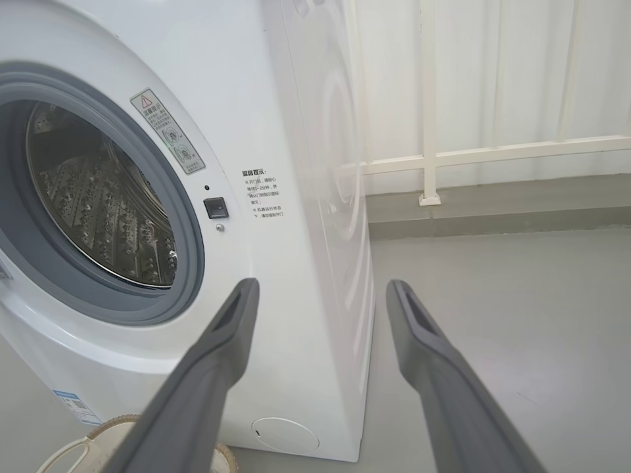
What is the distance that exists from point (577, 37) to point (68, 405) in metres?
1.483

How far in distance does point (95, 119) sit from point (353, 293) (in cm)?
38.9

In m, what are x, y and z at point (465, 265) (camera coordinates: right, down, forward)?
(0.427, 0.082, 0.921)

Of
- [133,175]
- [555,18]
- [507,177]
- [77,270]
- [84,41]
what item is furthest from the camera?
[507,177]

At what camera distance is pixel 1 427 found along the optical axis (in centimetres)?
68.2

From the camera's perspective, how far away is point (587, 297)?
0.725m

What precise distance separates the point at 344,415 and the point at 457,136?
932 mm

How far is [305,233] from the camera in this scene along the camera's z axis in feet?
0.975

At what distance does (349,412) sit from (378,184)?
879 millimetres

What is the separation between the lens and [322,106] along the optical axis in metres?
0.348

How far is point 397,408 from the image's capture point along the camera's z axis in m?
0.580

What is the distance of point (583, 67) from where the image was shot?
2.841 ft

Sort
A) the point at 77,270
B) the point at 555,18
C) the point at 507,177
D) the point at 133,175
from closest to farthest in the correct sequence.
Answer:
the point at 77,270
the point at 133,175
the point at 555,18
the point at 507,177

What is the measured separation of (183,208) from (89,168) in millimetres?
428

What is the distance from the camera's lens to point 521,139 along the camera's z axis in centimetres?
99.9

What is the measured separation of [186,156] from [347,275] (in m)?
0.265

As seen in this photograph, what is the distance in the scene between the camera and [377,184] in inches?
46.53

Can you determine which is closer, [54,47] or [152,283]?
[54,47]

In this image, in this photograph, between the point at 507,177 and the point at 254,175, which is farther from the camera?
the point at 507,177

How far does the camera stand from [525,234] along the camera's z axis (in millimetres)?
989

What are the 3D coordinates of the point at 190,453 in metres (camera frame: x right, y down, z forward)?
(-0.023, 0.039, 0.057)

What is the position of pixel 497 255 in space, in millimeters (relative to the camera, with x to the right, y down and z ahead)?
(520, 56, 925)

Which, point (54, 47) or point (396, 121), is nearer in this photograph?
point (54, 47)
